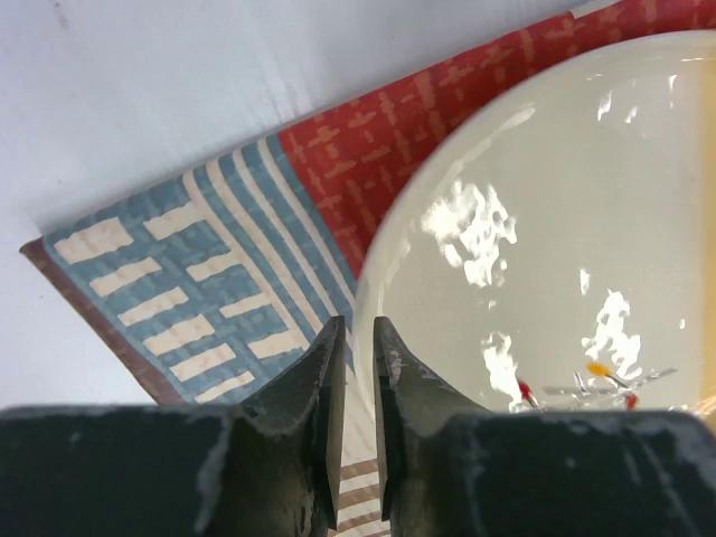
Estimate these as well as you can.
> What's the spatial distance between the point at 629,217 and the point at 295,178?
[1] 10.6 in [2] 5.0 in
2
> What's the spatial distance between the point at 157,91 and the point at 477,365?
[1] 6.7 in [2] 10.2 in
1
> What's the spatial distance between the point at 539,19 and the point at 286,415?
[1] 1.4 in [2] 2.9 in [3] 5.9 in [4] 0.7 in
3
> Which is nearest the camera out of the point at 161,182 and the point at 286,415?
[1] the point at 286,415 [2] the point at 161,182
1
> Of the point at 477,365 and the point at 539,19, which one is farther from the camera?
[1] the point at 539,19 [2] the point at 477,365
2
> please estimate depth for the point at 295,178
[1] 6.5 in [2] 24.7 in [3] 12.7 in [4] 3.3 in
1
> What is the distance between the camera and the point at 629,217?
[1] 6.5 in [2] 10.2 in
1
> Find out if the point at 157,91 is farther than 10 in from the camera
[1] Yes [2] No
2
